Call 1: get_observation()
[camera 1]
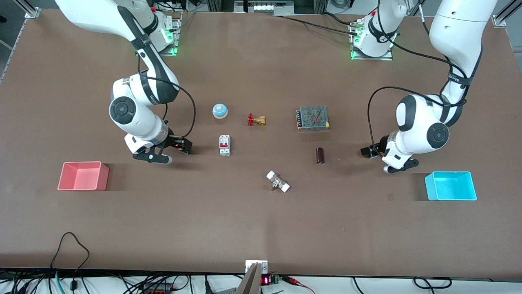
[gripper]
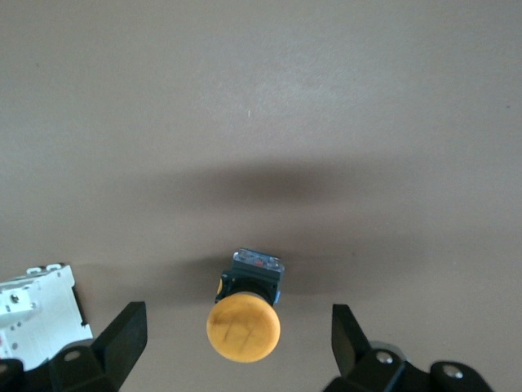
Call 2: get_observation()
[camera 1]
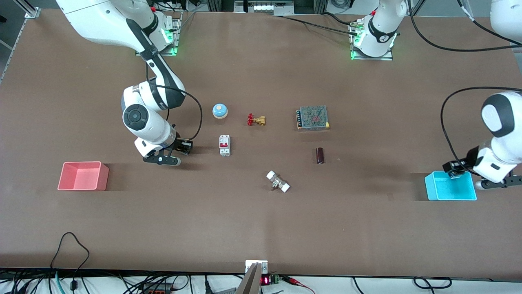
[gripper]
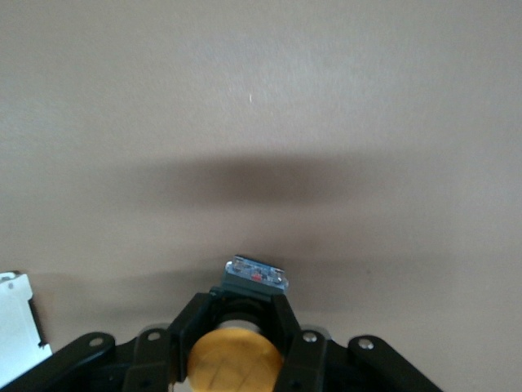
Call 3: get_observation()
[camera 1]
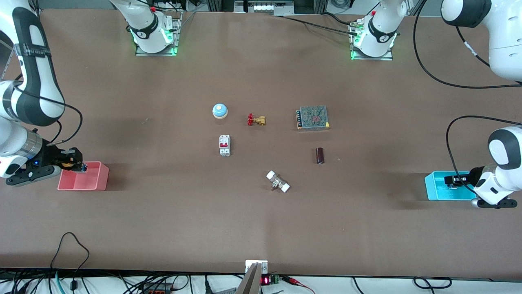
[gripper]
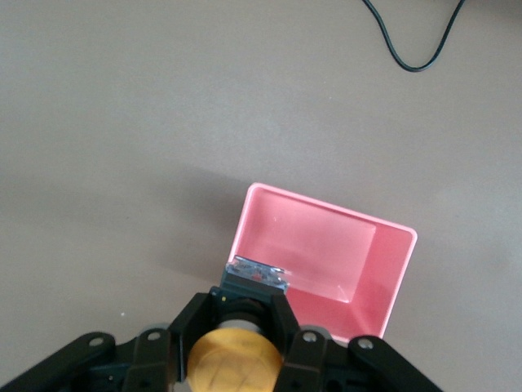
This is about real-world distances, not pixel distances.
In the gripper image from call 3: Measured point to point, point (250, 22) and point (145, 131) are 15 cm apart.
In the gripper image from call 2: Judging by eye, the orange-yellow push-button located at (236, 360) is 10 cm from the camera.
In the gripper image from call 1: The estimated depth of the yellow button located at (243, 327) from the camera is 16 cm.
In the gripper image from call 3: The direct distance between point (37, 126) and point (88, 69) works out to 8 cm.
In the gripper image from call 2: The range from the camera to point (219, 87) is 18 cm.
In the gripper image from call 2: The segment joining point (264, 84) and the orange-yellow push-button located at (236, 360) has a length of 14 cm.
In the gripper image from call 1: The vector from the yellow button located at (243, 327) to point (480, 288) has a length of 18 cm.
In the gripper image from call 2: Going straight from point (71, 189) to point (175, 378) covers 15 cm.
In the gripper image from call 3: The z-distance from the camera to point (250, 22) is 31 cm.
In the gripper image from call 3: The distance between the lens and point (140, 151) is 32 cm.
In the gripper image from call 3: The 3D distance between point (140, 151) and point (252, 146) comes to 12 cm.
